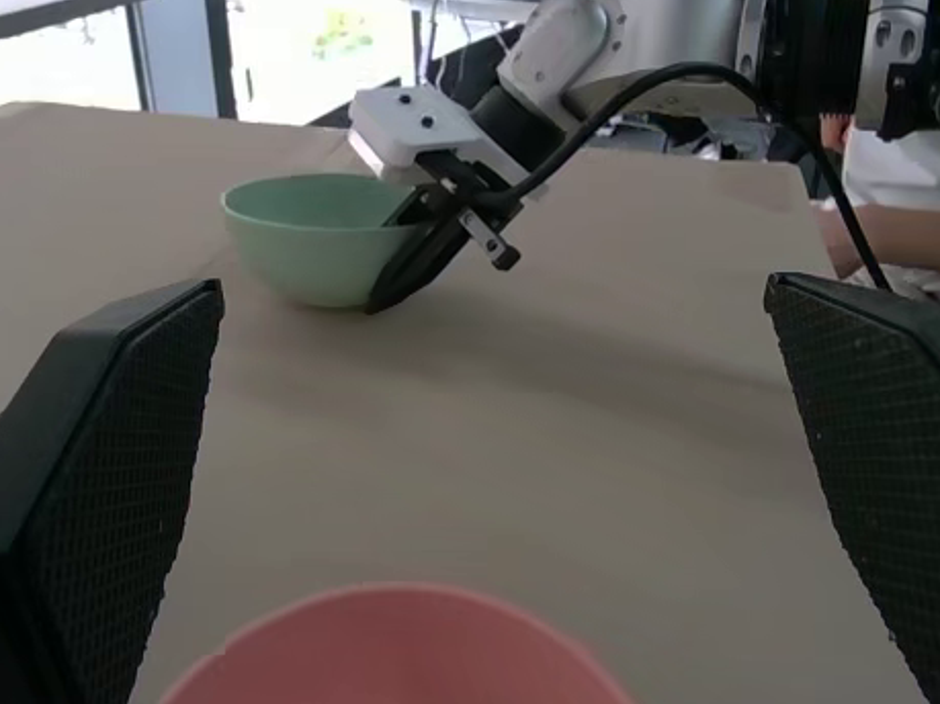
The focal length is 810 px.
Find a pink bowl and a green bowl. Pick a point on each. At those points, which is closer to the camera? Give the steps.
Pink bowl: at (392, 649), depth ≈ 23.5 cm
Green bowl: at (306, 238), depth ≈ 42.3 cm
Depths: 23.5 < 42.3
Answer: pink bowl
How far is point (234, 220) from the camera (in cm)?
44.1
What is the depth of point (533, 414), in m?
0.38
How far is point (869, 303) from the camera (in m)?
0.08
